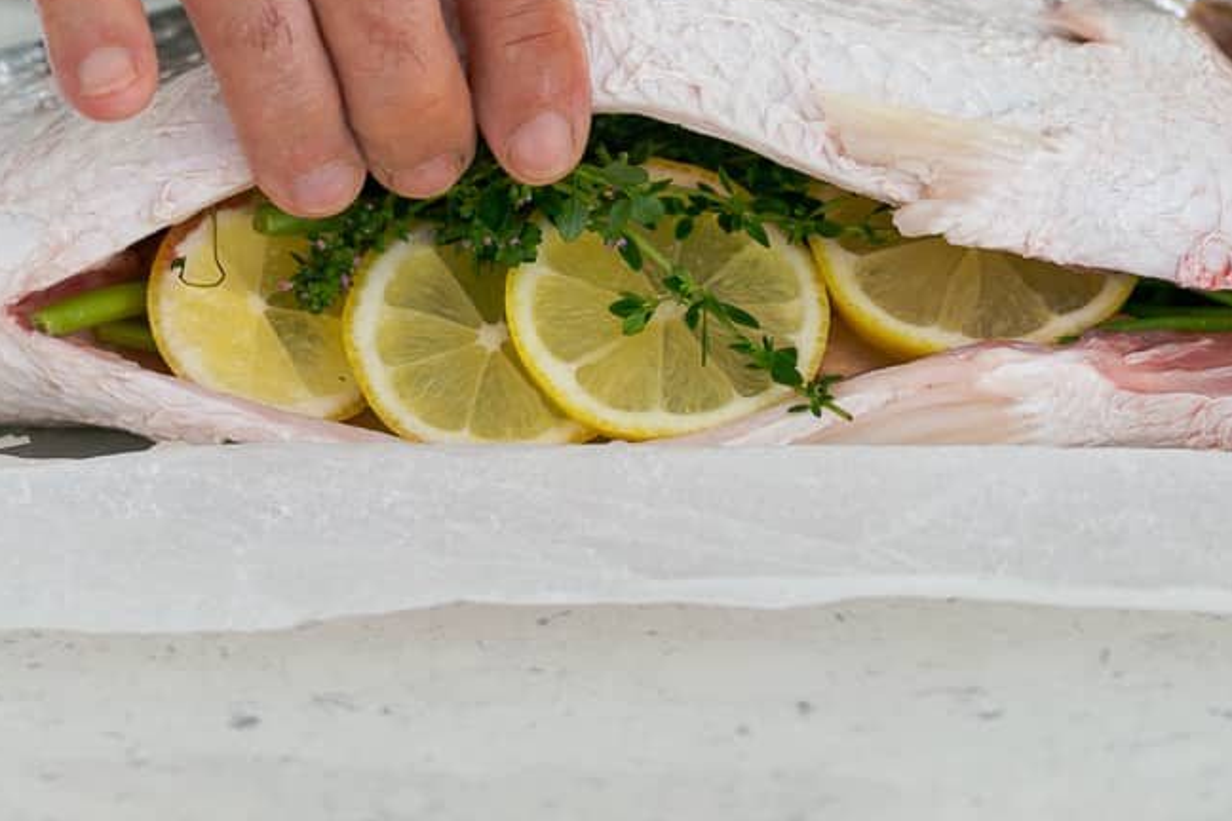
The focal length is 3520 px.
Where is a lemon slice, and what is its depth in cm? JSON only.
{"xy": [662, 348], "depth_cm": 68.2}
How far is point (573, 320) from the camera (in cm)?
67.9
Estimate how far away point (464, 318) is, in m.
0.686
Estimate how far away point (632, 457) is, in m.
0.660
